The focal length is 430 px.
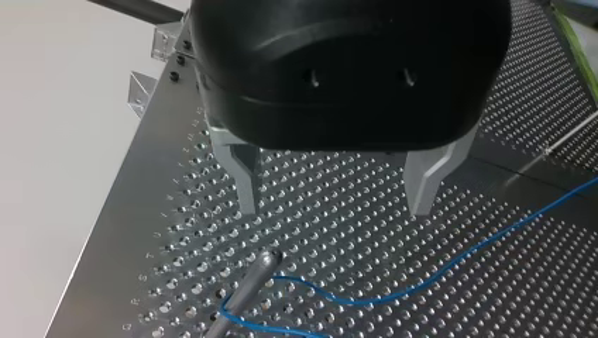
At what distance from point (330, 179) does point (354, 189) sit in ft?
0.10

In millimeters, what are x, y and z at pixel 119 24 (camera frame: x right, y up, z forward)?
(-220, 188, 512)

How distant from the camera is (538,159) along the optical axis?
0.67 meters

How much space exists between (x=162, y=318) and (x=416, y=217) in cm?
30.0

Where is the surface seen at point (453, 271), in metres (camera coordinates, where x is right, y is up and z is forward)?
(0.165, -0.098, 0.473)

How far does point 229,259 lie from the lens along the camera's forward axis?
0.38m

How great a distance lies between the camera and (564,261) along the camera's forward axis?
1.823ft

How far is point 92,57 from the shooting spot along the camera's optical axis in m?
0.47

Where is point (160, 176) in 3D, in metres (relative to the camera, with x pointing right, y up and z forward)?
(-0.135, 0.005, 0.403)

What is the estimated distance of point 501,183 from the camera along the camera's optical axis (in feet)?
1.96

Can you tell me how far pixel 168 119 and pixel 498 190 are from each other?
438 mm

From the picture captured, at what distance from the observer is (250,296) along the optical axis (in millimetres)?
250

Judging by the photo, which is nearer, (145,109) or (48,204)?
(48,204)

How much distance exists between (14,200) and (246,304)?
21.9cm

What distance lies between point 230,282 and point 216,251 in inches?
1.22

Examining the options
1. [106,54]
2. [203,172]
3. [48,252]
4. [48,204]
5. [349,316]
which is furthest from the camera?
[106,54]

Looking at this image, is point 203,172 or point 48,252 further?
point 203,172

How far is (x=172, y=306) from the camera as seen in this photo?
1.115 feet

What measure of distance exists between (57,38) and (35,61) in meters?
0.04

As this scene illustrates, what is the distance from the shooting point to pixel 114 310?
1.060ft

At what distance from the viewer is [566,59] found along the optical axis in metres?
0.96

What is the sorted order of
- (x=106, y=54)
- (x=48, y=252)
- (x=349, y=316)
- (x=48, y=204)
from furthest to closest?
(x=106, y=54) > (x=349, y=316) > (x=48, y=204) > (x=48, y=252)

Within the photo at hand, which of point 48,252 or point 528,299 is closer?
point 48,252
